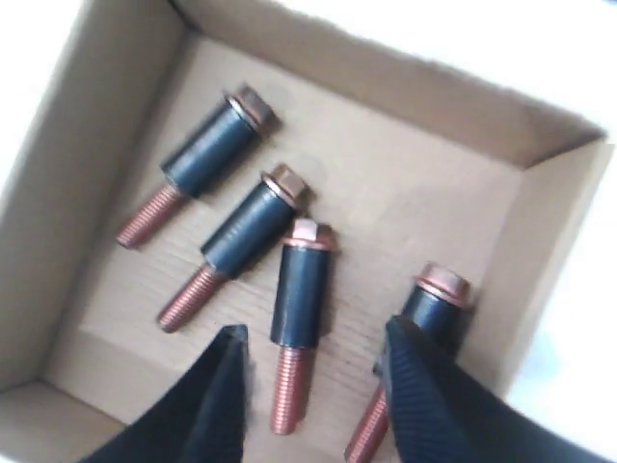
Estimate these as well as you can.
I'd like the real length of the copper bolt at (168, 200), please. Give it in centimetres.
From one end to the other, the copper bolt at (168, 200) is roughly 2.8 cm.
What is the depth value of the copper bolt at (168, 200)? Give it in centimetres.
In camera coordinates, the copper bolt at (168, 200) has a depth of 16.1 cm.
